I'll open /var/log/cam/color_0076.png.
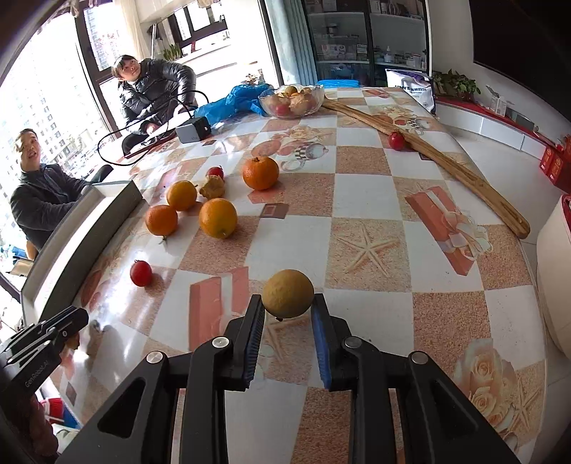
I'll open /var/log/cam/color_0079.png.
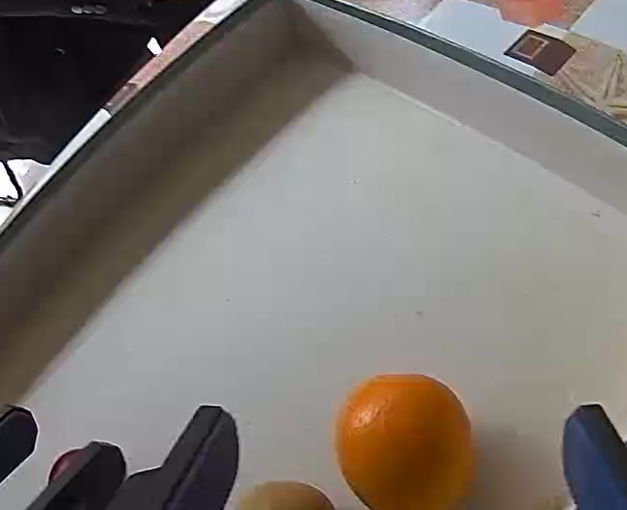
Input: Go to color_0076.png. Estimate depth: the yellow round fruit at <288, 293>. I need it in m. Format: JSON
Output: {"value_m": 0.101}
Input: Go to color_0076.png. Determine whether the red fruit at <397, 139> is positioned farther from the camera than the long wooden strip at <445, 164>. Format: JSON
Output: {"value": true}
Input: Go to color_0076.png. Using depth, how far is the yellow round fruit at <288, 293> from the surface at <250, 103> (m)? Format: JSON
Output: {"value_m": 0.440}
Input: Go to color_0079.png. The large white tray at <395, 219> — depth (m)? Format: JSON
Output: {"value_m": 0.194}
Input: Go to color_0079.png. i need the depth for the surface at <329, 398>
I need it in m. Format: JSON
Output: {"value_m": 0.171}
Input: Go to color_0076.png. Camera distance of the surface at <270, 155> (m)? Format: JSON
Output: {"value_m": 0.268}
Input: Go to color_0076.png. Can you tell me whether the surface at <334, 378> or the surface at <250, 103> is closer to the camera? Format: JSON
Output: {"value": "surface at <334, 378>"}
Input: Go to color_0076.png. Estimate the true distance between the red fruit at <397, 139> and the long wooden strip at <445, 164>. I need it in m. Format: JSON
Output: {"value_m": 0.067}
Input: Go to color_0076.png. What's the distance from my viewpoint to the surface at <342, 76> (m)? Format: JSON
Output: {"value_m": 1.338}
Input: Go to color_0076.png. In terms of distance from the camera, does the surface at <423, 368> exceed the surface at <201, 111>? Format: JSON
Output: {"value": false}
